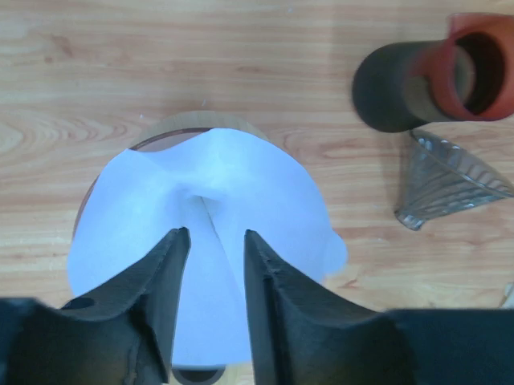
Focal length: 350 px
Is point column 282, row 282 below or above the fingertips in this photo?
below

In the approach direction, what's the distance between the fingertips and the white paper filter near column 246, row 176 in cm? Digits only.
1.8

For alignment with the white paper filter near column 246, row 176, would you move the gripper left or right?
right

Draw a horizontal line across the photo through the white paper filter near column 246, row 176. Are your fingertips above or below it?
below

